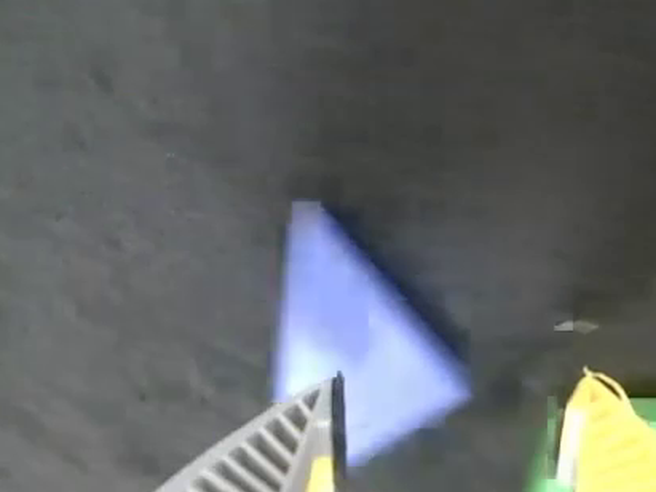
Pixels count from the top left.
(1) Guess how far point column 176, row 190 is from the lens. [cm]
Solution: That's 12.2cm.
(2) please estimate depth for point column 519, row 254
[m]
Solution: The camera is 0.126m from point column 519, row 254.
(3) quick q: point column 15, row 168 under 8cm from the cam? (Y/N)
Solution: N
